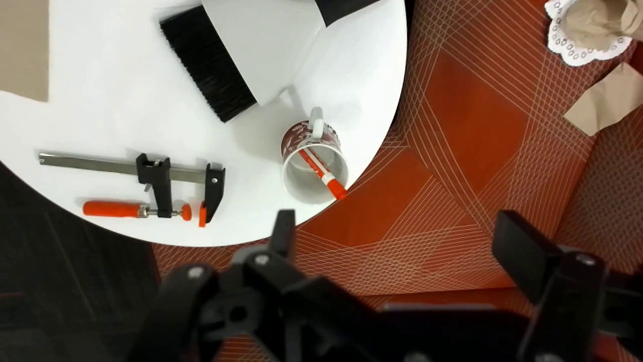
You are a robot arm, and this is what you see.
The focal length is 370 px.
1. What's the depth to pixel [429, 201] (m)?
About 1.029 m.
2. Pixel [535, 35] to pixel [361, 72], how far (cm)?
About 52.2 cm.
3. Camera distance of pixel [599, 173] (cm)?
About 100.2 cm.
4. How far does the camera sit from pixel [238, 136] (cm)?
About 54.9 cm.
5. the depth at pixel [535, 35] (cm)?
About 80.9 cm.
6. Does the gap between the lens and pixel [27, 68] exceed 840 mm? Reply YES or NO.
NO.
